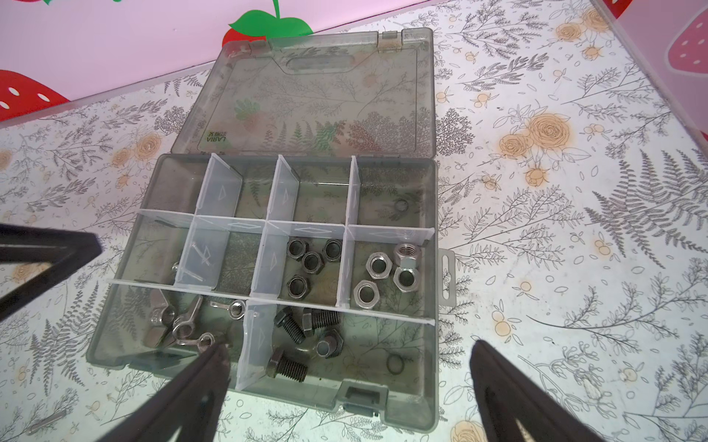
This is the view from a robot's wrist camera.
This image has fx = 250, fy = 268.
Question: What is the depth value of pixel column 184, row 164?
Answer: 29.1 cm

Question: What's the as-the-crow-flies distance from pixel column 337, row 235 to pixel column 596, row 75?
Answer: 34.2 cm

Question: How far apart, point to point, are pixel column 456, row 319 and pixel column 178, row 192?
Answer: 33.5 cm

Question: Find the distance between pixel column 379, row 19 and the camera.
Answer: 37.1 cm

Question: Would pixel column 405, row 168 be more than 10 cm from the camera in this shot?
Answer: Yes

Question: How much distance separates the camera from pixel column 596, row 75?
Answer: 28.4 cm

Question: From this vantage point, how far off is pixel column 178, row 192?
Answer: 29.9 cm

